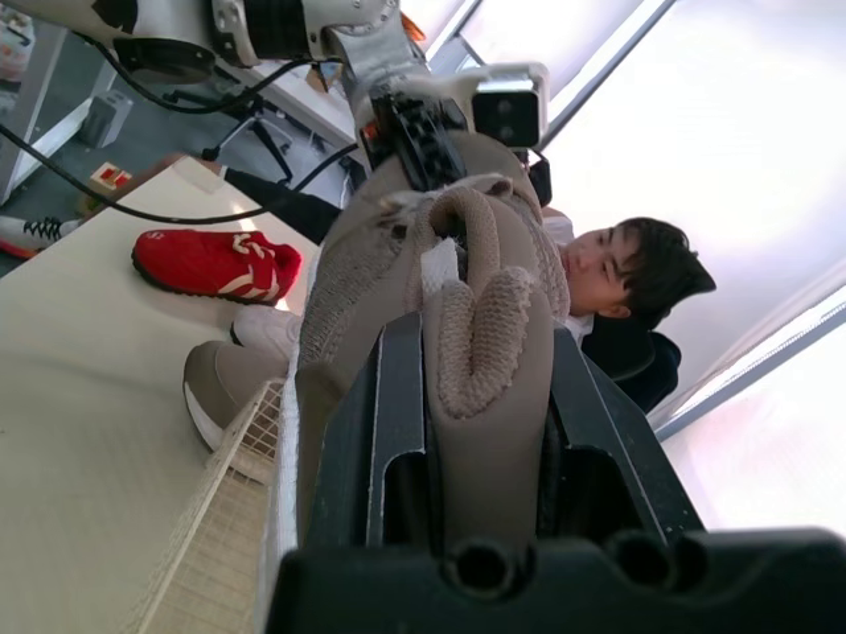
Is the red shoe @ (245, 270) narrow enough to fit between gripper fingers opened all the way to 3.8 centimetres? Yes or no? No.
To get the small white shoe @ (262, 329) to the horizontal middle of the wrist-camera image, which way does it need to be moved sideways? Right.
Using the wrist camera's axes, express the position of the small white shoe @ (262, 329) relative to the red shoe @ (245, 270) as left/right, up/down and forward/back distances. Right: 2.3 centimetres, then down: 6.0 centimetres, then back: 1.7 centimetres.
